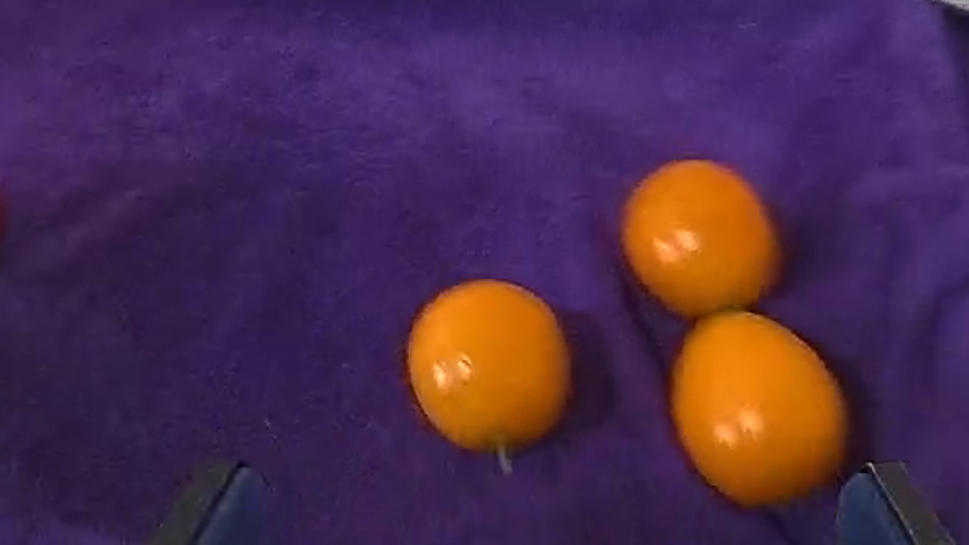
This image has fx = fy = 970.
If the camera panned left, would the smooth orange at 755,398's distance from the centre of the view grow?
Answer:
yes
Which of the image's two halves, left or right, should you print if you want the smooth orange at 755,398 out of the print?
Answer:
left
